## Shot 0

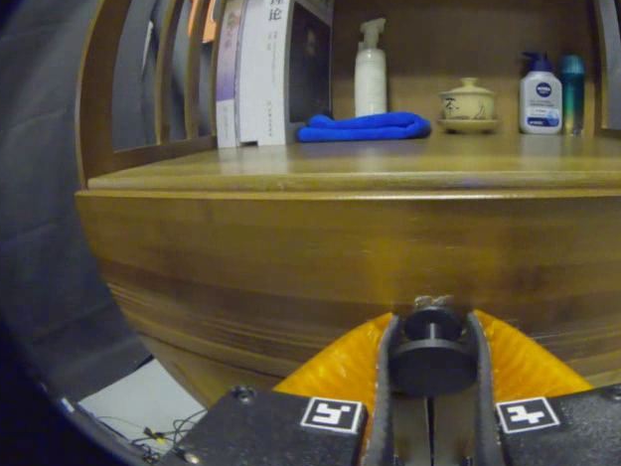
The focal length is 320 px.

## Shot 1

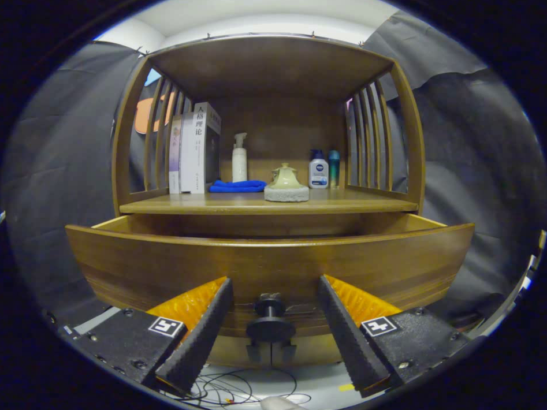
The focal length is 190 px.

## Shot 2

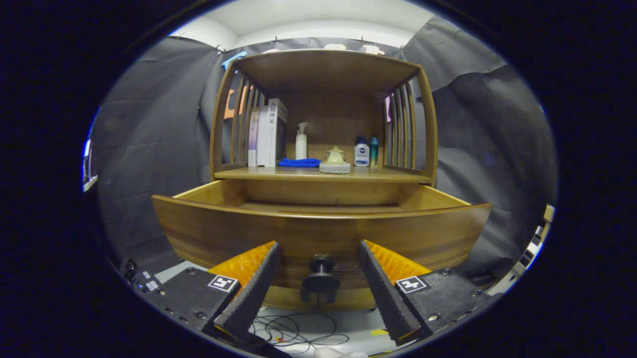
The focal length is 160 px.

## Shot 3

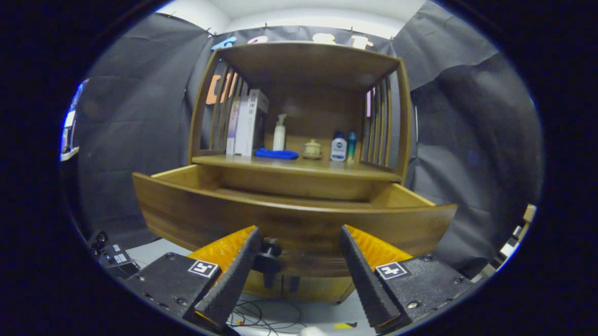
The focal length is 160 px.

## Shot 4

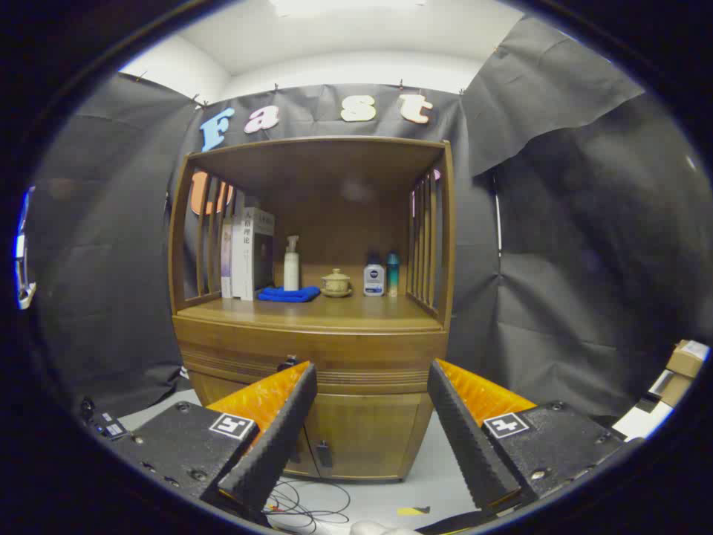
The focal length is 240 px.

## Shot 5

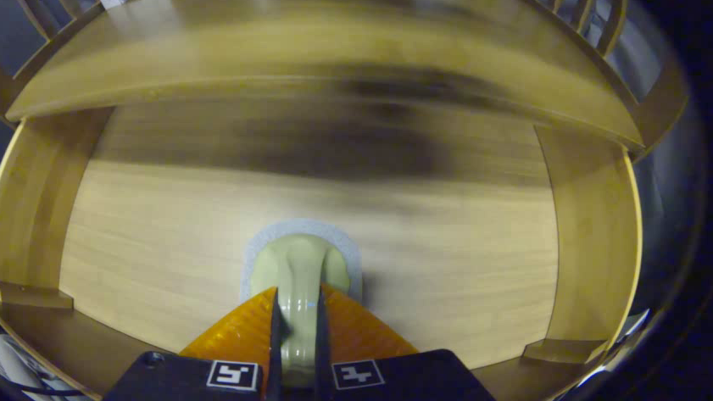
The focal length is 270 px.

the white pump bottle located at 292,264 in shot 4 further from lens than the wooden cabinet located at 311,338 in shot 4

Yes.

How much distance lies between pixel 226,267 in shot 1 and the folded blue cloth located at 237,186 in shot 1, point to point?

33.0 centimetres.

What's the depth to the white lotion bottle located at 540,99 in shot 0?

30.8 centimetres.

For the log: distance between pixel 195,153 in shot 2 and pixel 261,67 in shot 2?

93.6 centimetres.

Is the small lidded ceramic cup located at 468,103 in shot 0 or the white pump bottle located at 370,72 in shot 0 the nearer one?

The small lidded ceramic cup.

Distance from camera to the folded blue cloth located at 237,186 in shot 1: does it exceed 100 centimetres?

No.

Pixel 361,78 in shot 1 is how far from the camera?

34.8 centimetres.

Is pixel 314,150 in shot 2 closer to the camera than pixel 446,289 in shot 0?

No.

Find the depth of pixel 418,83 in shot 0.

39.9 centimetres.

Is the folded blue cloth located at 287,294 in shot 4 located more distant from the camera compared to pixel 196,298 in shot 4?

Yes.

